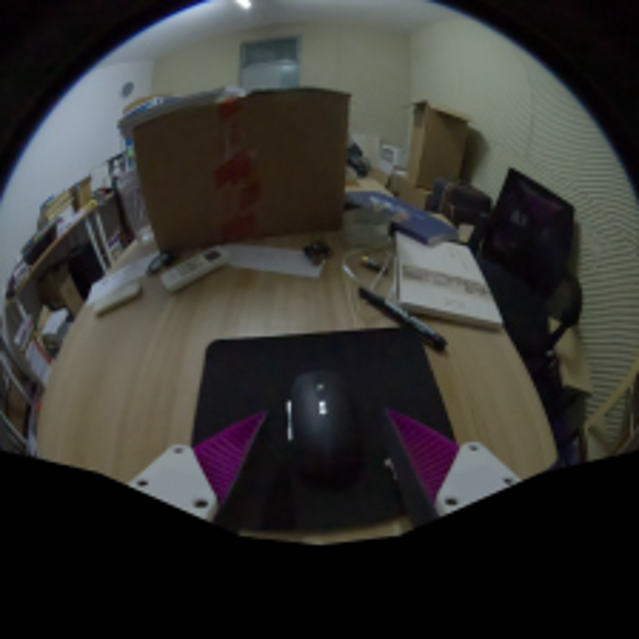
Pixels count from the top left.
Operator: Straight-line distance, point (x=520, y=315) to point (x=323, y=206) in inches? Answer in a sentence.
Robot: Point (x=520, y=315) and point (x=323, y=206) are 34.1in apart.
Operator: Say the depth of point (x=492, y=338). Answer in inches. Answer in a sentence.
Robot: The depth at point (x=492, y=338) is 12.0in.
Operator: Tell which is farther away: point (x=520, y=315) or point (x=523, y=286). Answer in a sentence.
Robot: Of point (x=520, y=315) and point (x=523, y=286), the one sitting further away is point (x=523, y=286).
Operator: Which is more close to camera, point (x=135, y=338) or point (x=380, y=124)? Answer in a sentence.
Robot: For point (x=135, y=338) versus point (x=380, y=124), closer to the camera is point (x=135, y=338).
